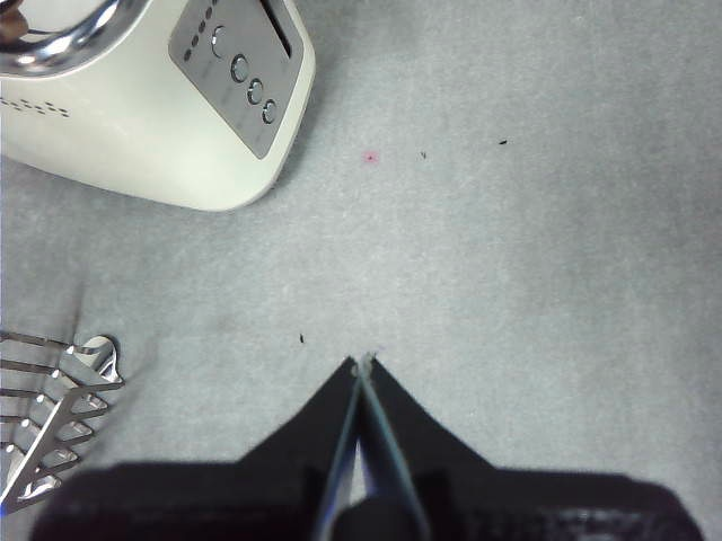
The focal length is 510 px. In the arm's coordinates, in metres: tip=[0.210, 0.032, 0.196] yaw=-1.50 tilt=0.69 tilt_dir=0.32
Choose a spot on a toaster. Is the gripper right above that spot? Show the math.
Toaster: at (148, 124)
Spot straight below the gripper: (427, 400)
Error right in the picture ≈ -0.112 m
Error up in the picture ≈ 0.116 m
Picture right, in the arm's axes = (cos(yaw), sin(yaw)) = (cos(-1.50), sin(-1.50)) = (0.071, -0.997)
Picture up, in the arm's axes = (-sin(yaw), cos(yaw)) = (0.997, 0.071)
Move = error right * picture right + error up * picture up = -0.112 * (0.071, -0.997) + 0.116 * (0.997, 0.071) = (0.108, 0.120) m
New position = tip + move = (0.210, 0.032) + (0.108, 0.120) = (0.318, 0.152) m
Distance to move = sqrt(0.108^2 + 0.120^2) = 0.161 m
Lined up (within 0.02 m)? 0.161 >= 0.02, so no
